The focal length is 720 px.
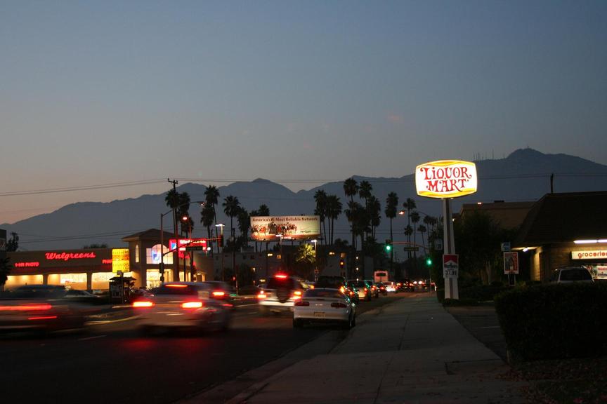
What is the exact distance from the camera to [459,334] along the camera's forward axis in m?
19.2

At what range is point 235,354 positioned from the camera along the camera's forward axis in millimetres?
16391

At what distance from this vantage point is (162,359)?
49.8 feet

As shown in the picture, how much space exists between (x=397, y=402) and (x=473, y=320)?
53.7ft

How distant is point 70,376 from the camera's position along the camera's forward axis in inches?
499

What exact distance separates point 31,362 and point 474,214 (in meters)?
48.0

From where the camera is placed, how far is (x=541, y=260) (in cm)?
4609

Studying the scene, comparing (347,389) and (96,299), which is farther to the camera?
(96,299)

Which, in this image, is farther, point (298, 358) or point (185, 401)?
point (298, 358)

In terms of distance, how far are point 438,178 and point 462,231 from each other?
55.5 feet

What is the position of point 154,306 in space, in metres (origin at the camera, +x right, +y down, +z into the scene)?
(-4.20, 2.96, 20.25)

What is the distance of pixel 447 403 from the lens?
892 centimetres

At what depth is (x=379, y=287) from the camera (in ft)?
237

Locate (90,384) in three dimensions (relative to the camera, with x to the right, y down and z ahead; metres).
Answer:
(-3.48, 2.99, 11.76)

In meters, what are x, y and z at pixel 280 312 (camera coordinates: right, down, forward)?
(-0.96, 4.64, 30.20)

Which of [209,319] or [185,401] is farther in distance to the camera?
[209,319]

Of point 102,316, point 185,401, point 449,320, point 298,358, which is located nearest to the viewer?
point 185,401

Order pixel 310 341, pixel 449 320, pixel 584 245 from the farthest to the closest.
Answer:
pixel 584 245, pixel 449 320, pixel 310 341

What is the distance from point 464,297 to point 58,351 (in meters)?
31.1

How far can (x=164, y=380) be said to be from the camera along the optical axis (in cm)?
1230

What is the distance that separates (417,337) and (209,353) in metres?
5.73

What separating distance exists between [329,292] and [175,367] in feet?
36.2

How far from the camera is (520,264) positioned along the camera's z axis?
55688 mm
